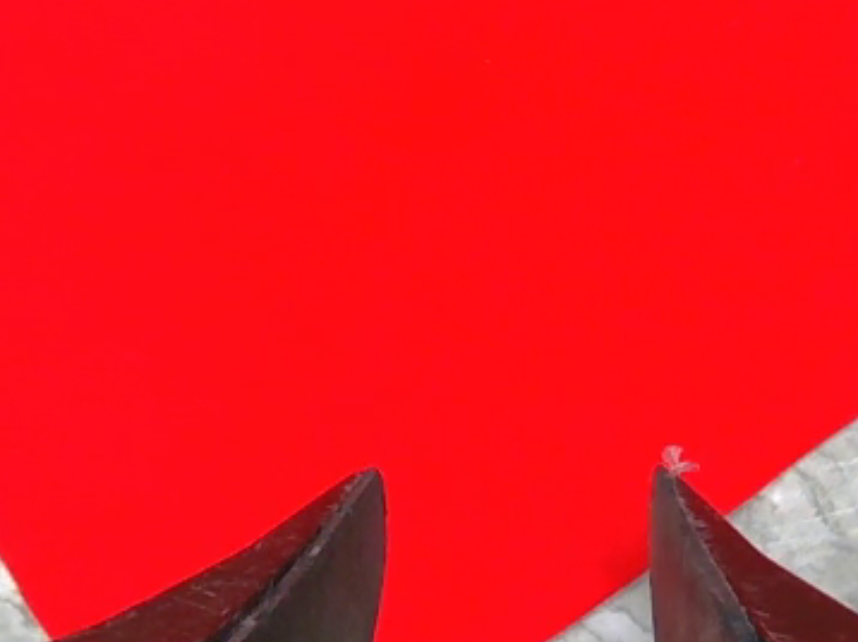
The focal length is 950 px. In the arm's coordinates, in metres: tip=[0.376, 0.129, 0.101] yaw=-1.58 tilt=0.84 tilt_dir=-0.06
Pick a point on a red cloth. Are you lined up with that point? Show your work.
Red cloth: pixel (236, 156)
Spot straight below the gripper: (511, 442)
Gap right in the image ≈ -0.068 m
Gap up in the image ≈ 0.070 m
Image right, in the arm's axes = (cos(yaw), sin(yaw)) = (cos(-1.58), sin(-1.58)) = (-0.009, -1.000)
Image up, in the arm's axes = (-sin(yaw), cos(yaw)) = (1.000, -0.009)
Move = gap right · image right + gap up · image up = -0.068 · (-0.009, -1.000) + 0.070 · (1.000, -0.009) = (0.071, 0.067) m
New position = tip + move = (0.376, 0.129) + (0.071, 0.067) = (0.447, 0.196) m
Length of the move = √(0.071² + 0.067²) = 0.098 m
Lined up (within 0.02 m)? 0.098 ≥ 0.02, so no
